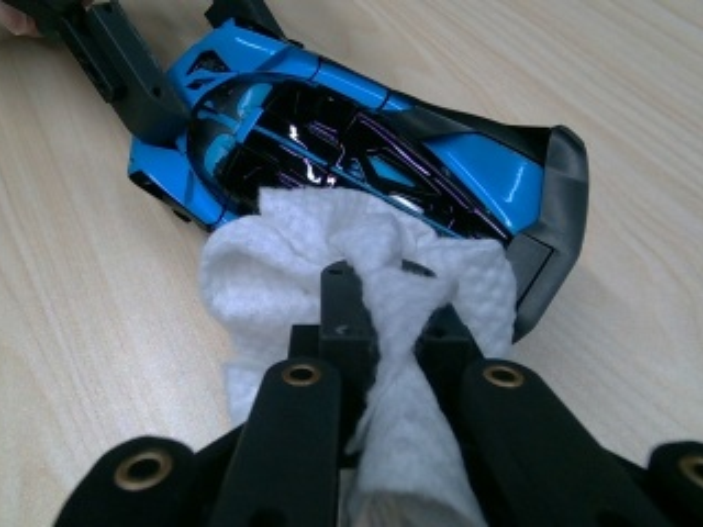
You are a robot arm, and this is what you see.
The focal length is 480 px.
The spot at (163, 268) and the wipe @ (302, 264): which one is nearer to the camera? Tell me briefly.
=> The wipe @ (302, 264) is nearer the lens.
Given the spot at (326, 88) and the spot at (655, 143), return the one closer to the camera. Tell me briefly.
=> The nearer one is the spot at (326, 88).
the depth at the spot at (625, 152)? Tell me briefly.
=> 17.7cm from the camera.
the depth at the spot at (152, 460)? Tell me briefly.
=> About 5.6cm from the camera.
